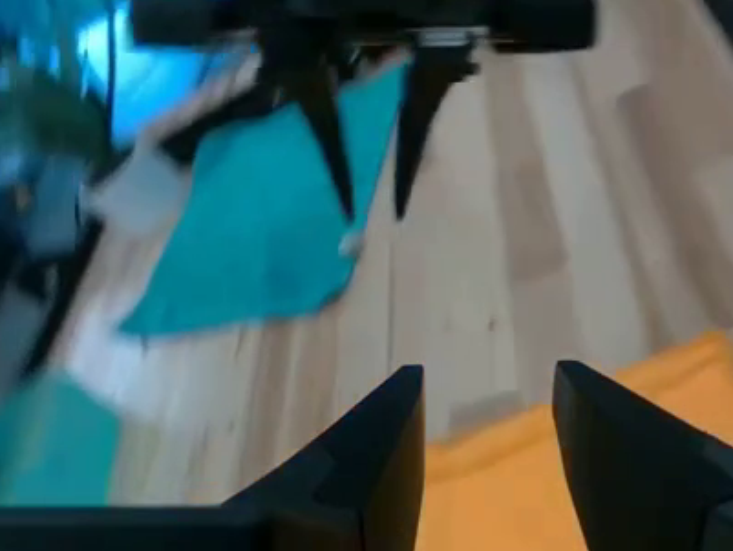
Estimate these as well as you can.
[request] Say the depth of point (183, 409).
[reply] 50.2 centimeters
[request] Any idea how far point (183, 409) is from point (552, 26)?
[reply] 40.9 centimeters
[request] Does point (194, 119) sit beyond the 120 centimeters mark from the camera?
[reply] no
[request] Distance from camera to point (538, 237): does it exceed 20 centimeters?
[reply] yes
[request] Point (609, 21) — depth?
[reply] 47.6 centimeters
